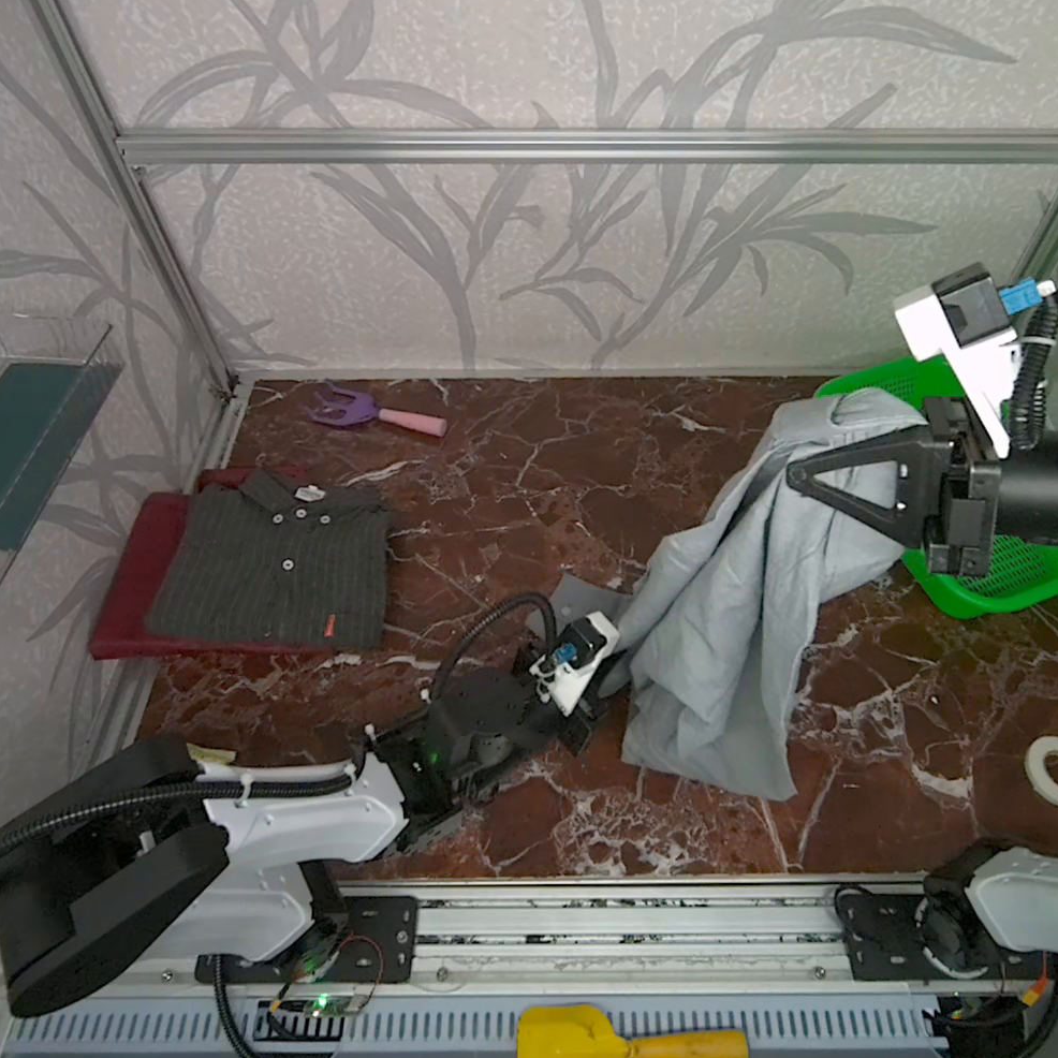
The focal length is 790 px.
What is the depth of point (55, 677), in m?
0.890
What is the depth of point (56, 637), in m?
0.898
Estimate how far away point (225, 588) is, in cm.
93.0
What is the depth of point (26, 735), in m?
0.838
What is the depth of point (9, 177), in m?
0.820
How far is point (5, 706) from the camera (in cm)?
81.4
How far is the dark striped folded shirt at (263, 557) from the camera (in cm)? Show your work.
True size ≈ 23.6 cm
Opposite edges: (164, 545), (362, 569)
Size in the image = √((362 − 164)² + (569 − 545)²) = 199 px
Depth = focal length × true size ÷ size in the image = 790 × 23.6 ÷ 199 = 93.7 cm
